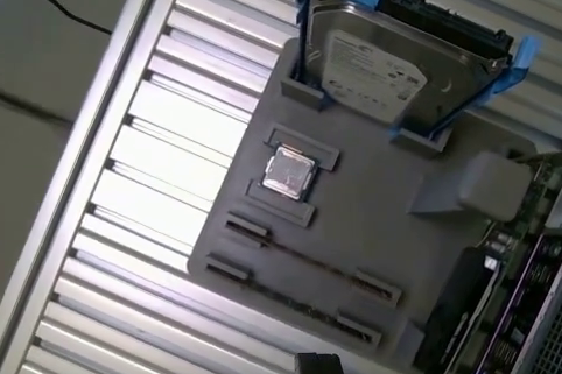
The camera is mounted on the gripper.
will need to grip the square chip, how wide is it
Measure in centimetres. about 3.6 centimeters
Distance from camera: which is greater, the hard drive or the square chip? the square chip
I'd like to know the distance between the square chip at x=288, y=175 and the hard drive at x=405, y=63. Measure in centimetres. about 13.2 centimeters
